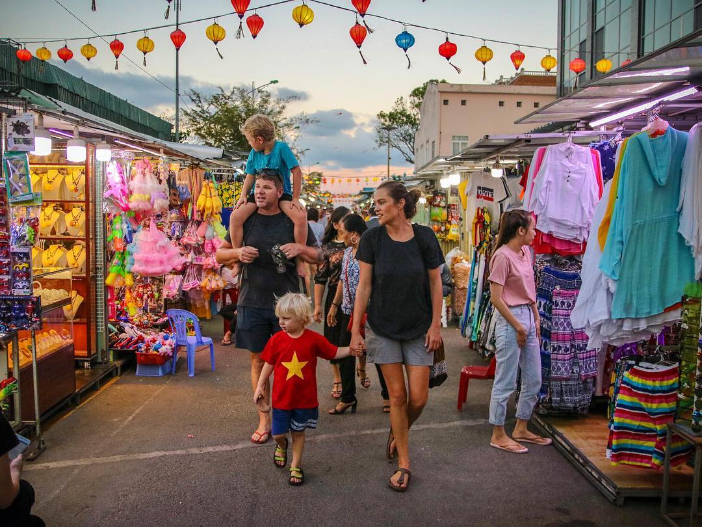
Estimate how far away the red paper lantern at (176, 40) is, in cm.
731.2
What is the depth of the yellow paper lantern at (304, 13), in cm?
652.3
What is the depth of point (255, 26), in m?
6.742
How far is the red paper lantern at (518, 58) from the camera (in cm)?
921.9
